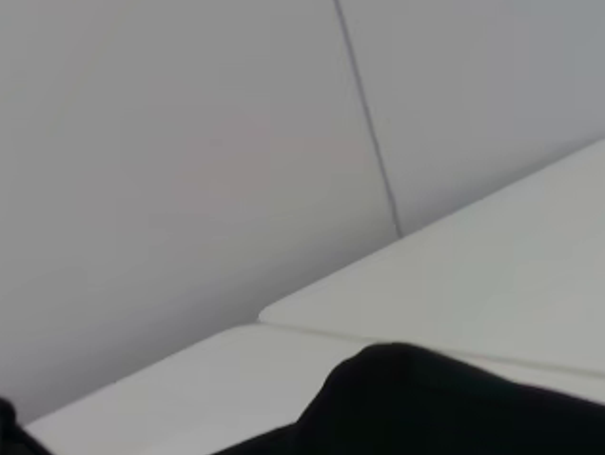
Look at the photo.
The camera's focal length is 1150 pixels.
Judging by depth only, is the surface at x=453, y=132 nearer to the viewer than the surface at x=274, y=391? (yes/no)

No.

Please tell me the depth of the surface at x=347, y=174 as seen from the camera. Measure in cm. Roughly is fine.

96

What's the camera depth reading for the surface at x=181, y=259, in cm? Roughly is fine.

89

